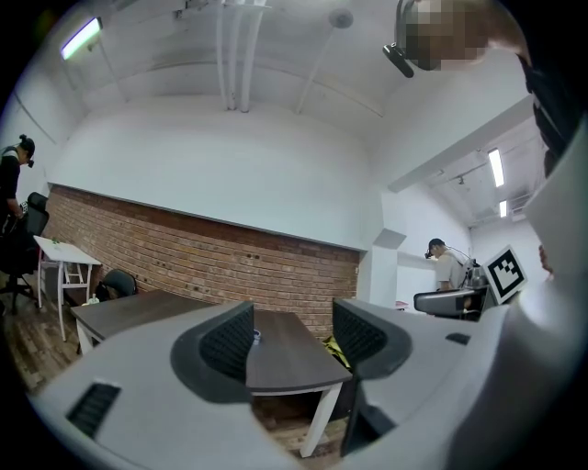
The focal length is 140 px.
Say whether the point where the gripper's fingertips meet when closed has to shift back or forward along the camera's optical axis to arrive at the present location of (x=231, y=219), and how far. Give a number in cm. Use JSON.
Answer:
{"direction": "forward", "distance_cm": 90.0}

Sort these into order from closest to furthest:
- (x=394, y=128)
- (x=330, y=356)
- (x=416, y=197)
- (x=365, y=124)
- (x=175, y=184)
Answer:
(x=330, y=356) → (x=175, y=184) → (x=394, y=128) → (x=365, y=124) → (x=416, y=197)

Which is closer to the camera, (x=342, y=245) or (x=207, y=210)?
(x=207, y=210)

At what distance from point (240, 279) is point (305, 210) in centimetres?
80.9

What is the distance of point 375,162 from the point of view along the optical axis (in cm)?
151.6

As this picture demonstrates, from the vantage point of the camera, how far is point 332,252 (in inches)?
53.80

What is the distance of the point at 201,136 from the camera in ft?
3.43

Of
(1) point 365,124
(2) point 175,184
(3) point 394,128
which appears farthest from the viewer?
(1) point 365,124

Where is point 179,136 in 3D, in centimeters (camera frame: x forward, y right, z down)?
(97.5, -115.0, -100.6)

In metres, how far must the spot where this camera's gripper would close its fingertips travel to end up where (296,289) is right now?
1.16

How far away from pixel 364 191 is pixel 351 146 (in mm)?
699

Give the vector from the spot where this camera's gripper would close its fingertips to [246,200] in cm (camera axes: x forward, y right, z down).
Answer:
(96.3, -39.0, -34.1)

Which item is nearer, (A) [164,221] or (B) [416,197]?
(A) [164,221]

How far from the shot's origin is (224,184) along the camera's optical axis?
104.2 cm

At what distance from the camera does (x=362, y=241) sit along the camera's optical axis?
1.34m

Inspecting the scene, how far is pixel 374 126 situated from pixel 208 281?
2.69 metres

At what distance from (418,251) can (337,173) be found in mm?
1609

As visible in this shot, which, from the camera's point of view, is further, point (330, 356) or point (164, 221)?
point (164, 221)

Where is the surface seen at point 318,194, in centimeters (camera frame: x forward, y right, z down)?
(128.3, 23.4, -40.1)

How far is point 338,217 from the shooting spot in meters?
1.30

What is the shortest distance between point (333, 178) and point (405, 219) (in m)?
0.95

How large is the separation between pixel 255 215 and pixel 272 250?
1.100ft

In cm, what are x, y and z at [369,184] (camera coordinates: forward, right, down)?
(145.2, 88.8, -59.9)

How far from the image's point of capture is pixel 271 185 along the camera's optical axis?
1.16m

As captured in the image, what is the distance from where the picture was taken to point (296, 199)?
3.946ft

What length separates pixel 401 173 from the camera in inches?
45.02

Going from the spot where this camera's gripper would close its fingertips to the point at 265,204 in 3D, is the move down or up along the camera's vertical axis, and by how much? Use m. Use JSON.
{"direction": "up", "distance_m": 0.315}
